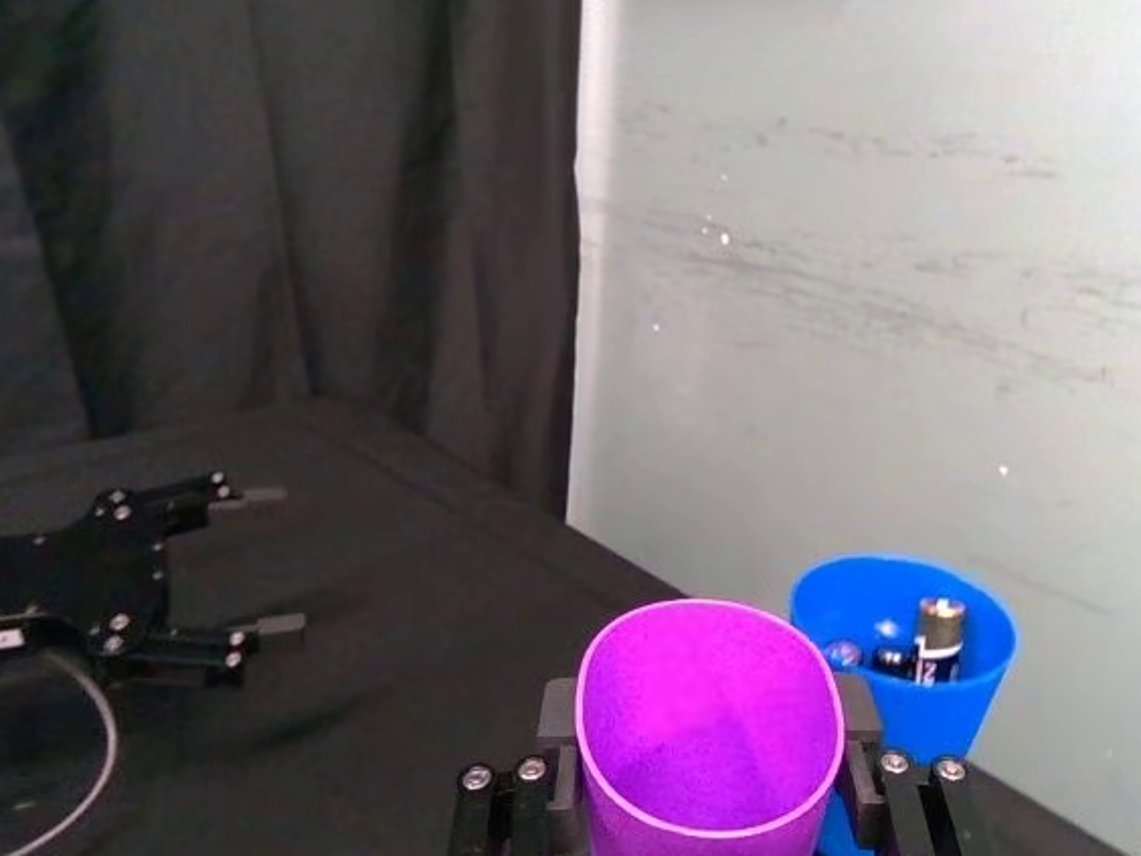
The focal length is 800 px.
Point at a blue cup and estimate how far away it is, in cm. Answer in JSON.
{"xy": [860, 600], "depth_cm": 25.7}
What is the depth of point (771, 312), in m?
0.795
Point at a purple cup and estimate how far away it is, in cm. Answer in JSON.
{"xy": [709, 705], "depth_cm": 16.9}
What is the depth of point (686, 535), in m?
0.966
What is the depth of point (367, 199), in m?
0.783
